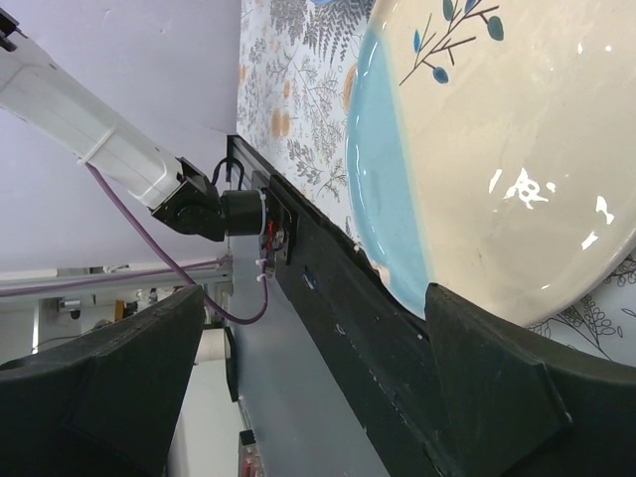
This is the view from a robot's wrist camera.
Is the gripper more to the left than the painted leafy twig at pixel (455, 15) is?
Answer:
Yes
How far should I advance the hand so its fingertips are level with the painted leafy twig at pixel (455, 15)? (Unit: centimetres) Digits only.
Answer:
12.8
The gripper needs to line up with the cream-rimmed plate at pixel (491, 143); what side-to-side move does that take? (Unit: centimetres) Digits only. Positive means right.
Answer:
+8.0
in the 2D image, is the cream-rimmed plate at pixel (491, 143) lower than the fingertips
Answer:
No
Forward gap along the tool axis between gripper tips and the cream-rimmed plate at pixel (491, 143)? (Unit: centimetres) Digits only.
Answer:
6.7
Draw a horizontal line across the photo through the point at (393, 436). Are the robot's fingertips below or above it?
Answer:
Above
